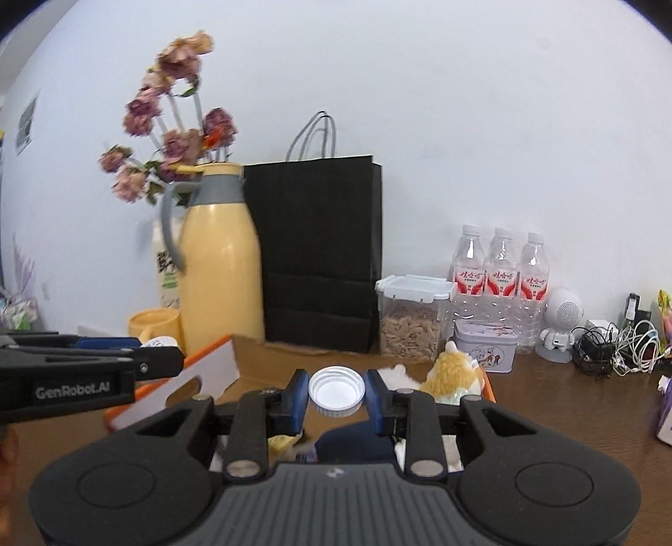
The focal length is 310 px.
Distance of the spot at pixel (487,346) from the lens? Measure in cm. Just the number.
45.2
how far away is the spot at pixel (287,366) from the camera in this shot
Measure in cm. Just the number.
40.2
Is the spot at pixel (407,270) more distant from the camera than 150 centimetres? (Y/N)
N
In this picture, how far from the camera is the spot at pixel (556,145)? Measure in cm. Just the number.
44.1
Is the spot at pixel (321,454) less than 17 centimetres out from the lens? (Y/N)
N
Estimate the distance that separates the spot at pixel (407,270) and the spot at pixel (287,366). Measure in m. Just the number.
0.317
